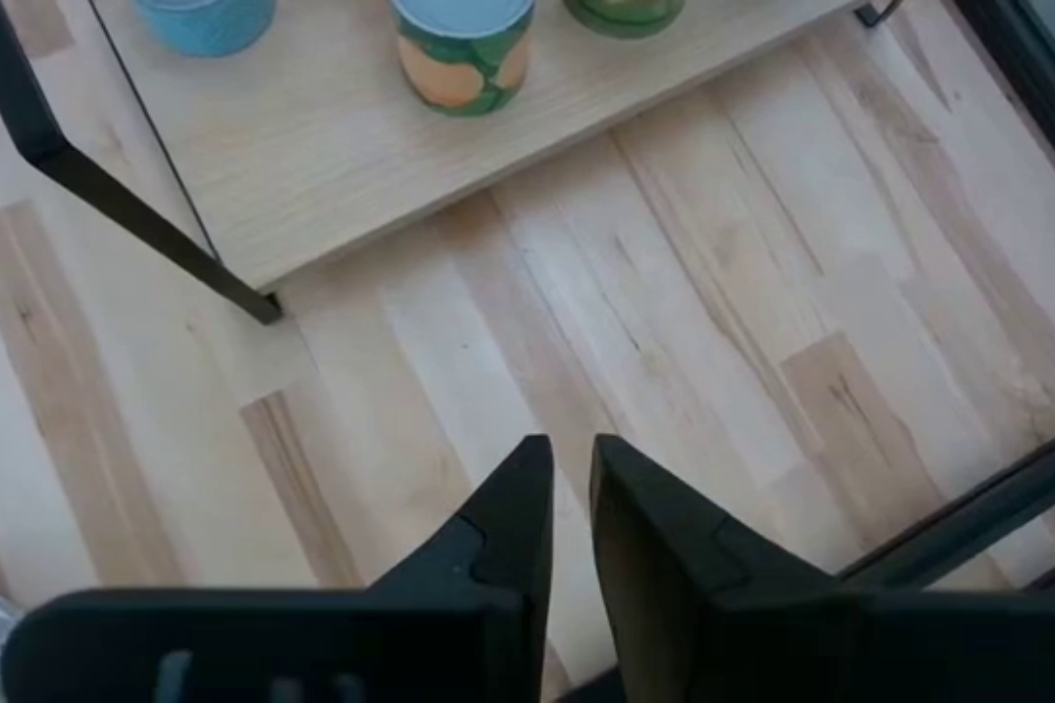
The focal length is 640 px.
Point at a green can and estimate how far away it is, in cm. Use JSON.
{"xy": [464, 38], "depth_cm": 25.3}
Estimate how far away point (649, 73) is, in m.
0.322
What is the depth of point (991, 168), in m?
0.369
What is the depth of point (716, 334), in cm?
34.1
